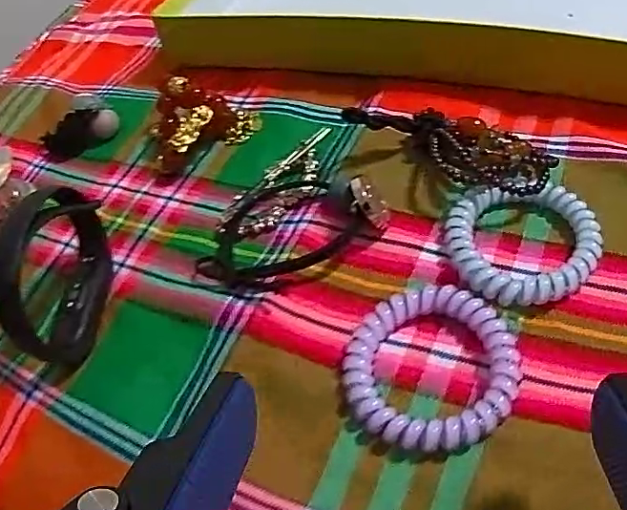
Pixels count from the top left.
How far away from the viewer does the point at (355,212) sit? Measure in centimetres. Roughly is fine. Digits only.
20
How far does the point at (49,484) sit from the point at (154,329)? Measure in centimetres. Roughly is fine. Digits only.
7
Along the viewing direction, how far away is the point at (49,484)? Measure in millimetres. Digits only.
171
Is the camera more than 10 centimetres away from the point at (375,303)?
yes
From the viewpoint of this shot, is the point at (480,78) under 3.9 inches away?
no
